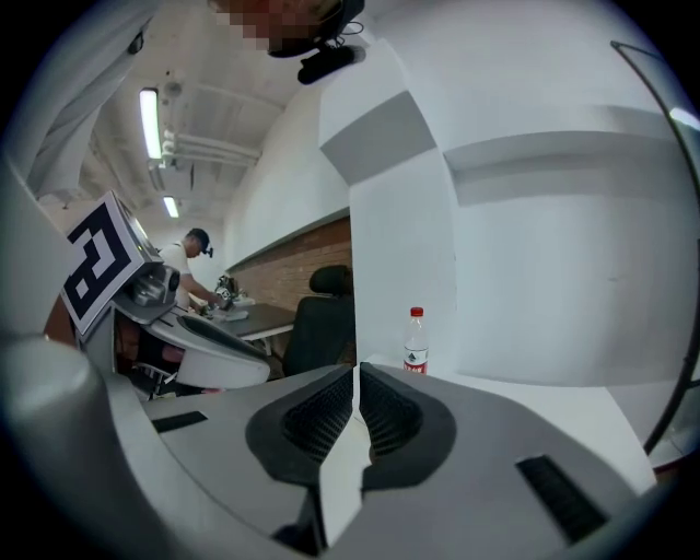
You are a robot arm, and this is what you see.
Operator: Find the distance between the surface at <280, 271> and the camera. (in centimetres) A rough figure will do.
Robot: Approximately 141 cm.
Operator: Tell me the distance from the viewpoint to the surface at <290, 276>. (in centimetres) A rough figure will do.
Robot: I'd estimate 131 cm.
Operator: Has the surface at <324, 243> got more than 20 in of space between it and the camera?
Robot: yes
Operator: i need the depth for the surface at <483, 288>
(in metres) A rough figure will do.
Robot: 0.44 m.
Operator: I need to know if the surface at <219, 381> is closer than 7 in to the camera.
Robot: yes
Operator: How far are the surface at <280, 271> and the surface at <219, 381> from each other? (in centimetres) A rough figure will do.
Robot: About 143 cm.
